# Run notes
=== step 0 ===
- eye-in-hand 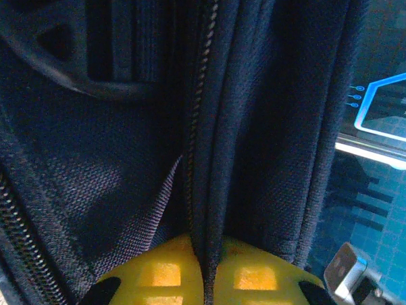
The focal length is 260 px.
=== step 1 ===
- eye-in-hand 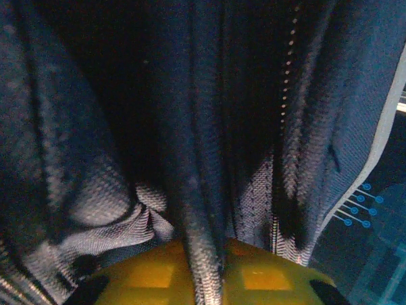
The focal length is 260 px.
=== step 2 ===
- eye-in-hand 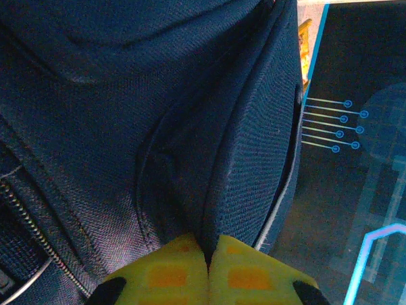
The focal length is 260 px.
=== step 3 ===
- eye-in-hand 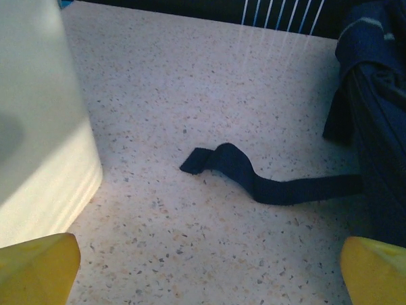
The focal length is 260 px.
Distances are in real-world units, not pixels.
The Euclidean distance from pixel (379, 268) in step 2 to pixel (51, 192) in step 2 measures 72.8 cm.
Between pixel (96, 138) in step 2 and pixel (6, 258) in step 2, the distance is 4.2 cm.
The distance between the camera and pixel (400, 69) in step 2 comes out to 57.1 cm.
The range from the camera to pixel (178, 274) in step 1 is 6.5 cm.
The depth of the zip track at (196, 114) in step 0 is 6.7 cm.
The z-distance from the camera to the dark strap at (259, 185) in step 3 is 20.8 cm.
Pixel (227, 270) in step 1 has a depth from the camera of 6.9 cm.
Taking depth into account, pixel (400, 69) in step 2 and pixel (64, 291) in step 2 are 71.9 cm apart.
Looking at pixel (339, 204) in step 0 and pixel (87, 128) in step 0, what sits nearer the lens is pixel (87, 128) in step 0.
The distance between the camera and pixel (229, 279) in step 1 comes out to 6.5 cm.
